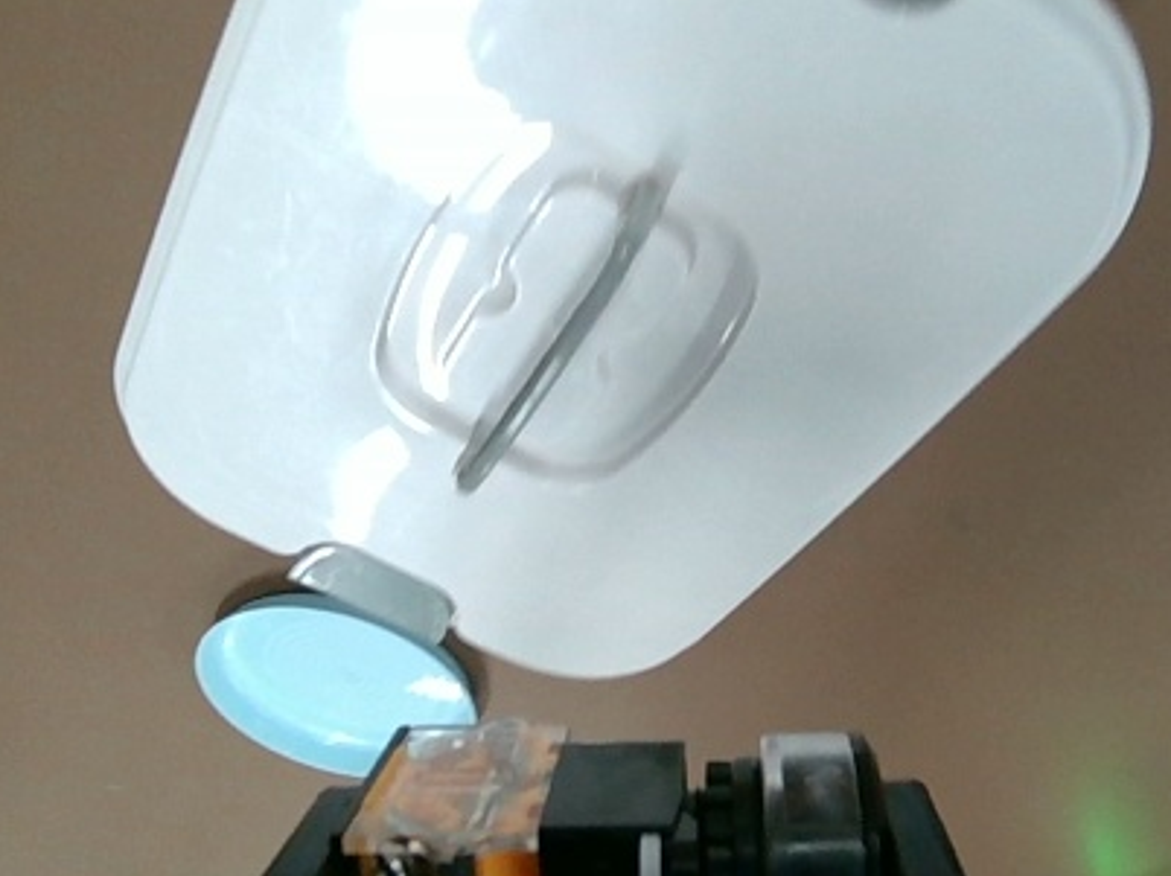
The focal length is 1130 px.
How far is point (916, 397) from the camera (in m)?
0.36
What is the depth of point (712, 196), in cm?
31.4
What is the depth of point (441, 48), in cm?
29.4
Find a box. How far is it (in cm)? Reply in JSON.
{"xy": [720, 65], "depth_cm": 28.8}
